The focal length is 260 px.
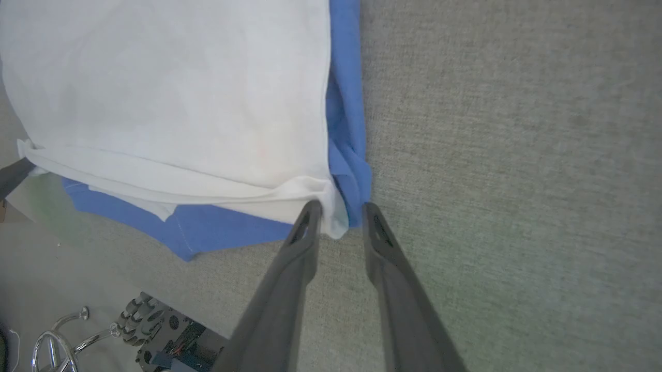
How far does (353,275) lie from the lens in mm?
120

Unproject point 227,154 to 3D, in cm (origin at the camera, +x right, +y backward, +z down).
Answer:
(-5.8, -14.2, -1.7)

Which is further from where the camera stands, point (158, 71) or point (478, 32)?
point (158, 71)

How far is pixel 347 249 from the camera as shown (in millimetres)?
121

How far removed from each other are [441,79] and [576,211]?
6.7cm

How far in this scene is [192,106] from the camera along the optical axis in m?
0.15

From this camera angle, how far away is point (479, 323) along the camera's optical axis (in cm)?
9.5

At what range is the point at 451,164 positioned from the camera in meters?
0.10

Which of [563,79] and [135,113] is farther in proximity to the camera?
[135,113]

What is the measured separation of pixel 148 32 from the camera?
160 mm

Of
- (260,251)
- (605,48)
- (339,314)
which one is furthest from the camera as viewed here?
(260,251)

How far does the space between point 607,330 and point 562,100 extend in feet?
0.26

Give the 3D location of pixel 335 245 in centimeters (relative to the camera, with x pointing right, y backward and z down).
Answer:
(0.2, -12.4, 3.0)

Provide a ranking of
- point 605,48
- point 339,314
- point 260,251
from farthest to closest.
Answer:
point 260,251 → point 339,314 → point 605,48

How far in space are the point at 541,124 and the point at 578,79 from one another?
0.02 m

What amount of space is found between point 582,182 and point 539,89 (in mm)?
35

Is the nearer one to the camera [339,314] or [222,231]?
[339,314]

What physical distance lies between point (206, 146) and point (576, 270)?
0.18 meters

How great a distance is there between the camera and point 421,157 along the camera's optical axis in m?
0.10

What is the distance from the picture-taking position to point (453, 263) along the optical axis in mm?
98

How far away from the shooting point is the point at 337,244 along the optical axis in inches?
4.86

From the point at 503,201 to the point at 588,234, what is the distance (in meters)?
0.03

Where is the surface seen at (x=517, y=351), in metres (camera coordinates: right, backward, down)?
(0.068, -0.090, 0.061)
